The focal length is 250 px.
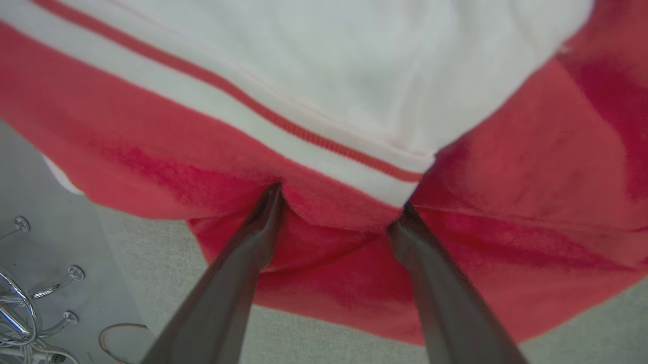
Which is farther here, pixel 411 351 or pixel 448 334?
pixel 411 351

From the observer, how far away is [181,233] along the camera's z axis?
12.1cm

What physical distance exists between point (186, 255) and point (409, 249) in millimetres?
110

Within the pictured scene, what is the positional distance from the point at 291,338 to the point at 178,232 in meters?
0.084

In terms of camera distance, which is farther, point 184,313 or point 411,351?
point 411,351

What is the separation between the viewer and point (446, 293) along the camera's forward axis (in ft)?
0.207

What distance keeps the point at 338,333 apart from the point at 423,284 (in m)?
0.082

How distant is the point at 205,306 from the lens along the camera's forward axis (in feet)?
0.198

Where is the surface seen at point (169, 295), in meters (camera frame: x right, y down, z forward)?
(-0.086, 0.069, 0.136)

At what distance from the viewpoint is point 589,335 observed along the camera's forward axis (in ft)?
0.377

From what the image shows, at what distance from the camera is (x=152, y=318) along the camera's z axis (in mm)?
147

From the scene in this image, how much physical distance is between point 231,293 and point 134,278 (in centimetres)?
11.3

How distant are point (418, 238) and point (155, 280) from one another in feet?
0.463

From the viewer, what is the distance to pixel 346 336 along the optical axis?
0.130 metres

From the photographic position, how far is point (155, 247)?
0.416ft

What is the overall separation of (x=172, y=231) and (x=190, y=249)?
0.49 inches

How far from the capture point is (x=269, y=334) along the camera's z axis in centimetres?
13.5

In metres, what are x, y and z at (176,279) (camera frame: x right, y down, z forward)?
(-0.079, 0.057, 0.131)

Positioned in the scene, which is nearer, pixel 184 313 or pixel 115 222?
pixel 184 313

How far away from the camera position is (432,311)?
6.4 centimetres

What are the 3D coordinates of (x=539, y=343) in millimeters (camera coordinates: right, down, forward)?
(112, 88, 120)
